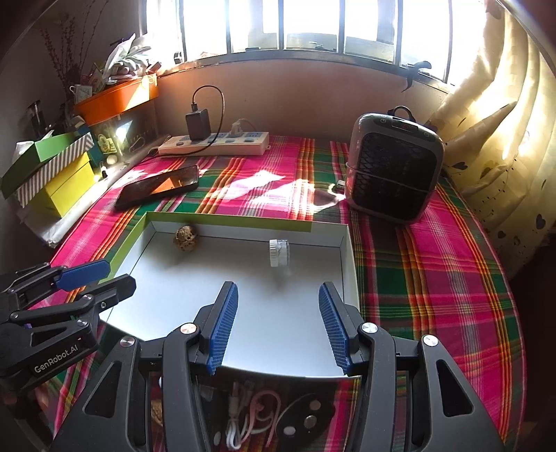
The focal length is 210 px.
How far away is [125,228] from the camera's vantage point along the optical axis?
0.26m

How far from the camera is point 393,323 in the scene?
16.7 centimetres

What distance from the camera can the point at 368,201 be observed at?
250mm

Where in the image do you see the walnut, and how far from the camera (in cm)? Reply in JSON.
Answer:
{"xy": [186, 237], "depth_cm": 21.4}

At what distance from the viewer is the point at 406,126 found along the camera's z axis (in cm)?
18.2

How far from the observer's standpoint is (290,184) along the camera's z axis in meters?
0.32

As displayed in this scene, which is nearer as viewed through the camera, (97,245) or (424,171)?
(424,171)

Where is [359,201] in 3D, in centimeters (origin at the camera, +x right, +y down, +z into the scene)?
(10.6, -4.0, 25.6)

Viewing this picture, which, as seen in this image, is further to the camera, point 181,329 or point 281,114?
point 281,114

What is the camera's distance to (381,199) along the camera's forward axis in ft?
0.78

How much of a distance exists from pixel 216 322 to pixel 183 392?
0.123 feet

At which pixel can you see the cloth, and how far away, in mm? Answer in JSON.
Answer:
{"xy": [434, 278], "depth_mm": 197}

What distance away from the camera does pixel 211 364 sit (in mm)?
64

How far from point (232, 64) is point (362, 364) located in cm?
59.8

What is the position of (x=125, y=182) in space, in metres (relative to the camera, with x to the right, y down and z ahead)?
(-0.321, -0.109, 0.363)

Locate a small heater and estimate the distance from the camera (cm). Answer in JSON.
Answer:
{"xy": [394, 177], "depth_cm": 21.5}

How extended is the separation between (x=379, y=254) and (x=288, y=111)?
41.5 cm

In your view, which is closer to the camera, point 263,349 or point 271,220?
point 263,349

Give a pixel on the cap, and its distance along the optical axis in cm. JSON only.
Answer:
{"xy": [279, 253], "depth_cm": 19.9}

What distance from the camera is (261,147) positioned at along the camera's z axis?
0.39 m

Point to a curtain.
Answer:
(504,122)

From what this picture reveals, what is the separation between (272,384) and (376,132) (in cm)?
25.4
